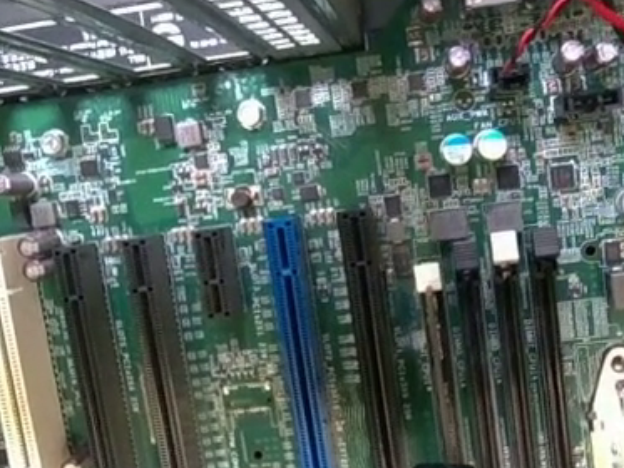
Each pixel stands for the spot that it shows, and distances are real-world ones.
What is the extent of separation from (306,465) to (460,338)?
57 millimetres

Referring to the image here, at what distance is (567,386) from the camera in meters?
0.179

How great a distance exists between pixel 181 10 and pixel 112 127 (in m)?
0.078

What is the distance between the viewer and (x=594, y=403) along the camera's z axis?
0.177m

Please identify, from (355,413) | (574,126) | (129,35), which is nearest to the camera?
(129,35)

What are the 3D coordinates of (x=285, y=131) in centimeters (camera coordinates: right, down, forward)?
(-0.7, -2.9, 18.7)

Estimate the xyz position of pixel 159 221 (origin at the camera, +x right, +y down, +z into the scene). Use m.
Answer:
(-0.043, -0.004, 0.197)

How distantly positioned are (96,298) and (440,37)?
122 mm

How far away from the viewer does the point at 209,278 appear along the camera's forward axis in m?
0.186

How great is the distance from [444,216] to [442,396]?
52 millimetres

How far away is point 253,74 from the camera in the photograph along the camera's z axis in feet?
0.614

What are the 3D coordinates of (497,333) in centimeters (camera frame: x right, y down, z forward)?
(5.2, 2.8, 18.0)

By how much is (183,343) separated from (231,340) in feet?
0.049

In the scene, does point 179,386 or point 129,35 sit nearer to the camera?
point 129,35

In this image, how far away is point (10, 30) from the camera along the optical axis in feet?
0.438

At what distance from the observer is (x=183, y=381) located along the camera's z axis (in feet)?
0.652

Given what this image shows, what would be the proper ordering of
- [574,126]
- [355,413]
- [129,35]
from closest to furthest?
[129,35]
[574,126]
[355,413]

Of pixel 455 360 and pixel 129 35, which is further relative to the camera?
pixel 455 360

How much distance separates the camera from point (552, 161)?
0.173 metres

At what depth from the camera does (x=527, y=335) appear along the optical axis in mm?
177

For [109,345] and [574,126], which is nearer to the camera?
[574,126]

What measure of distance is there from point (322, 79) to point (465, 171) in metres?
0.047

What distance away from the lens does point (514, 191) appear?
17.6 centimetres
